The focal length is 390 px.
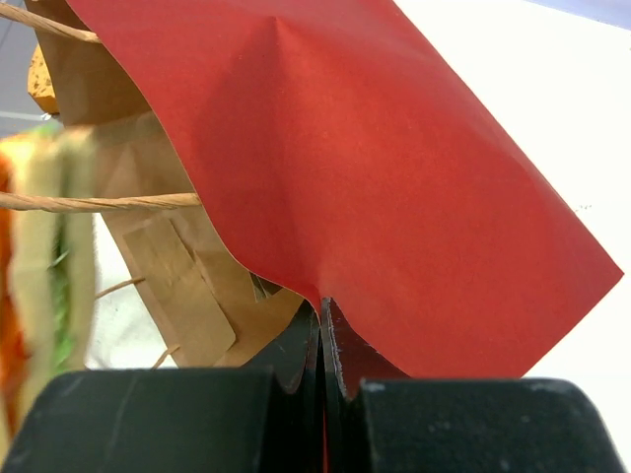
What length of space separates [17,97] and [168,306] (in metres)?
0.31

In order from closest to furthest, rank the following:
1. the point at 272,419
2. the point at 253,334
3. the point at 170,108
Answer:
1. the point at 272,419
2. the point at 170,108
3. the point at 253,334

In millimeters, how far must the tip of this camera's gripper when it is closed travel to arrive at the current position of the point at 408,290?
37

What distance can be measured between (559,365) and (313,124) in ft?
1.05

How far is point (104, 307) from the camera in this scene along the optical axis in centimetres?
35.1

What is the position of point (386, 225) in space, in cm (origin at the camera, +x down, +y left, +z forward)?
(-0.7, -2.6, 15.9)

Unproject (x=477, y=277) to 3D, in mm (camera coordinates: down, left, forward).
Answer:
(15, -68, 172)

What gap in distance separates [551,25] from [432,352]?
1.578 feet

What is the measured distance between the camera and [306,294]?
0.437ft

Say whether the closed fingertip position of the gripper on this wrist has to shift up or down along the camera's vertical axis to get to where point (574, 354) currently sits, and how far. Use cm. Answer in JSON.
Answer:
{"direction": "down", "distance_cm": 8.2}

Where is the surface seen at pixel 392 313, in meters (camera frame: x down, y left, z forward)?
(0.028, -0.027, 0.152)

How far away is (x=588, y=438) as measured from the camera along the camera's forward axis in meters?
0.03

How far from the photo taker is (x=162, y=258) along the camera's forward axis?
1.058ft

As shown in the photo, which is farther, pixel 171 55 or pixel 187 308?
pixel 187 308

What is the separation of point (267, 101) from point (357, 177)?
0.05m

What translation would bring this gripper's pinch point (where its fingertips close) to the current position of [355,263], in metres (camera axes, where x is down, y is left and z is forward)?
(-0.010, -0.014, 0.000)

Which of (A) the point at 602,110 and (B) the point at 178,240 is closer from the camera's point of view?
(B) the point at 178,240

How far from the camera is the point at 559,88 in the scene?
0.43 meters

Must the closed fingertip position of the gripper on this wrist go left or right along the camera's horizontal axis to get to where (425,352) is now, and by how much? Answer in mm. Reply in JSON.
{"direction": "right", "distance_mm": 42}

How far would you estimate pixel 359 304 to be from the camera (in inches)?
5.76

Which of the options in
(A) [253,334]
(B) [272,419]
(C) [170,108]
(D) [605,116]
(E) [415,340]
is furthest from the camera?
(D) [605,116]

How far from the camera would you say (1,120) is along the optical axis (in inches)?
16.05

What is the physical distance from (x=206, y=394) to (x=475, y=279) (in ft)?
0.52

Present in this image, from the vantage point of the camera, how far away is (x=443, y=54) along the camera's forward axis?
0.44 meters

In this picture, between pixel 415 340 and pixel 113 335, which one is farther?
pixel 113 335

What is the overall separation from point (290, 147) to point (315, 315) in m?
0.07

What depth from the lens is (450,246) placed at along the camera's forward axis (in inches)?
6.64
